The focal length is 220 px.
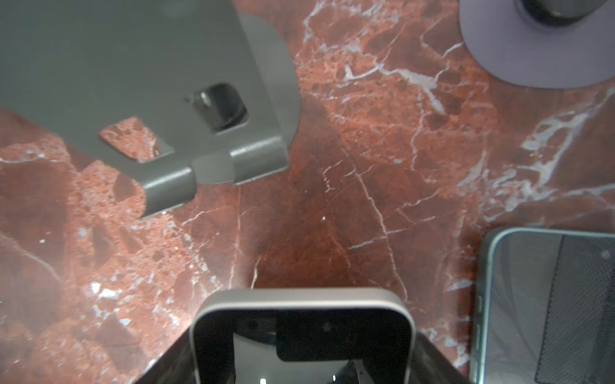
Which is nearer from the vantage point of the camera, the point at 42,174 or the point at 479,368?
the point at 479,368

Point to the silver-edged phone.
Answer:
(301, 319)

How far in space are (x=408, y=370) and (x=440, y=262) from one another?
0.195 ft

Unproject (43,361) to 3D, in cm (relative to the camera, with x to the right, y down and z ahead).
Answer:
(-15.2, 9.3, 12.8)

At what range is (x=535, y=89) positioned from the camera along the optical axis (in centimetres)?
10.1

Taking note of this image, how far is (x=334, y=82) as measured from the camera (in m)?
0.110

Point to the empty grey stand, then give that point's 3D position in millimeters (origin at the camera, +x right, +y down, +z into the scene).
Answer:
(150, 83), at (-37, -25, 53)

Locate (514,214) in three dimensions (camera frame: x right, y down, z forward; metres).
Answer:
(0.101, 0.009, 0.102)

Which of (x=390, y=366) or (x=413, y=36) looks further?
(x=413, y=36)

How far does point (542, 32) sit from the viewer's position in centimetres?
9.9

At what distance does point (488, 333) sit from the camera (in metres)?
0.096

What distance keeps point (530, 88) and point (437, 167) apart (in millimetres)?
53

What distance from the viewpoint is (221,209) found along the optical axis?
0.116m

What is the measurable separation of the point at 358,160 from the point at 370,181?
1.1 cm

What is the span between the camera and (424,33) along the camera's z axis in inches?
4.17

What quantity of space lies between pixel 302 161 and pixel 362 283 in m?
0.065

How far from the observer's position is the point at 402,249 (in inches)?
4.19

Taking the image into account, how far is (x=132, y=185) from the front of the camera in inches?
4.80

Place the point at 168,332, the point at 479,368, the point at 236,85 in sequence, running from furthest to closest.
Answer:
the point at 168,332
the point at 479,368
the point at 236,85
